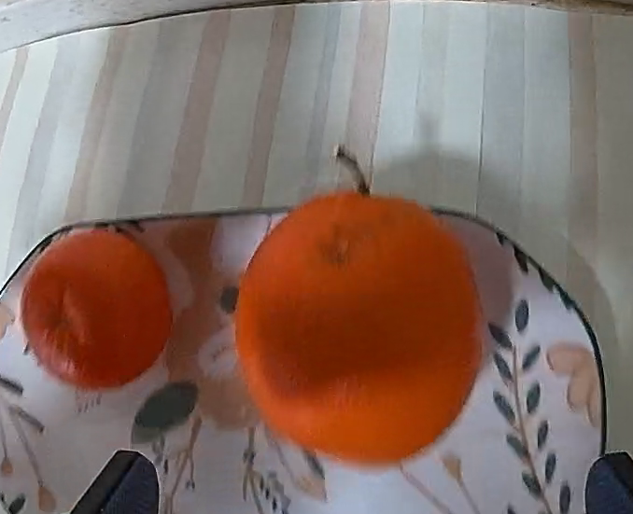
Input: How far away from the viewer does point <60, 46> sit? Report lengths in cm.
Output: Approximately 31.3 cm
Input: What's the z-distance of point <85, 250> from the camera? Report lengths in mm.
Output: Approximately 210 mm
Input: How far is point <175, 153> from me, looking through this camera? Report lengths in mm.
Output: Approximately 273 mm
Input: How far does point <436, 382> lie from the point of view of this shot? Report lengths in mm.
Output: Approximately 151 mm
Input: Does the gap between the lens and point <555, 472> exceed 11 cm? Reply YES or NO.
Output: YES
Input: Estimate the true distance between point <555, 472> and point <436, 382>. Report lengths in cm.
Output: Approximately 7.4 cm
